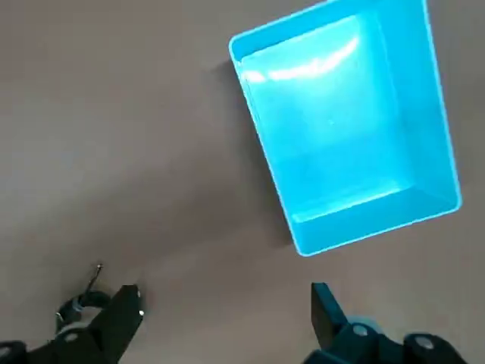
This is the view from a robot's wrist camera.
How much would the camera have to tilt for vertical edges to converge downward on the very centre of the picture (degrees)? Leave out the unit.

15

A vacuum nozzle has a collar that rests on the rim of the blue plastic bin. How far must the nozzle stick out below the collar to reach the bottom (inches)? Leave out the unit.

3.6

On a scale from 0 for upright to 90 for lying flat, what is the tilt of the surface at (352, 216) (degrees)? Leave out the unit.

6

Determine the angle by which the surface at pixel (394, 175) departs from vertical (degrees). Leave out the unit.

89

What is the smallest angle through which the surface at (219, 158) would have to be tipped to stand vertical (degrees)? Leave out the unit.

90

